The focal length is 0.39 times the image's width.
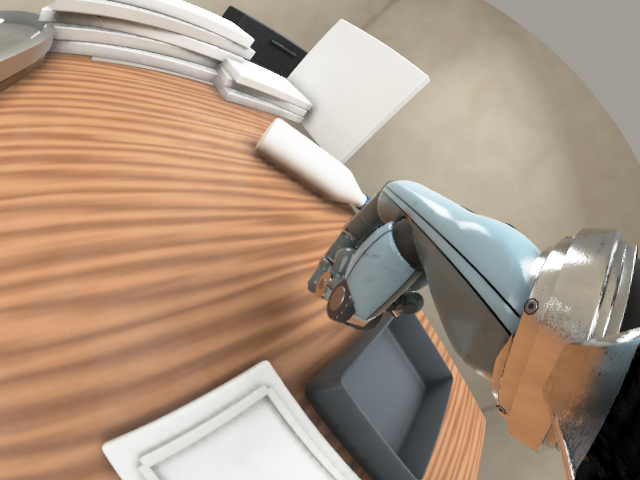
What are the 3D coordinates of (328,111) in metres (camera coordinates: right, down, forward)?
(0.022, -0.332, 0.580)

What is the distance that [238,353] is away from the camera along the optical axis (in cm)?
17.2

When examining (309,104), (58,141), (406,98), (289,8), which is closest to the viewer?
(58,141)

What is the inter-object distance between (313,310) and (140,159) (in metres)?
0.25

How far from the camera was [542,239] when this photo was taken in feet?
4.34

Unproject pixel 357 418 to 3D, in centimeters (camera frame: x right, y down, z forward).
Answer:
(2.8, 13.6, 15.2)

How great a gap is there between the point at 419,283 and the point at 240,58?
0.56 meters

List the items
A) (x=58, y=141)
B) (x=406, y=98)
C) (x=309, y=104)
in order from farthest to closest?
1. (x=309, y=104)
2. (x=406, y=98)
3. (x=58, y=141)

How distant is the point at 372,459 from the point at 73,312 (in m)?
0.25

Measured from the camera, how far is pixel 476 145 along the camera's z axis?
1533mm

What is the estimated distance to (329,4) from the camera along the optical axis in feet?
4.73

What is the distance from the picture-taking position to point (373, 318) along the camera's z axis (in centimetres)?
12.0

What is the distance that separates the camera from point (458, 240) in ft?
0.22

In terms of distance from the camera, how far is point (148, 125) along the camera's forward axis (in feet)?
0.78

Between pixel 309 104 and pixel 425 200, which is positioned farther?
pixel 309 104

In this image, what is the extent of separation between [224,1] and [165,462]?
2.11 m

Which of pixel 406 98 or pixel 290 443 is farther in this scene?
pixel 406 98

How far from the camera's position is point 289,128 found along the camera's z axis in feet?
1.16

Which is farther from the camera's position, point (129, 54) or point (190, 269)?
point (129, 54)

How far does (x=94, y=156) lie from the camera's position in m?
0.16

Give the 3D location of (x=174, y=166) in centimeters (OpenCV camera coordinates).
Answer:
(-16.4, -8.3, 23.7)

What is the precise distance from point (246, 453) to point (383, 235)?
6.23 inches

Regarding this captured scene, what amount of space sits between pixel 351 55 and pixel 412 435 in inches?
30.31
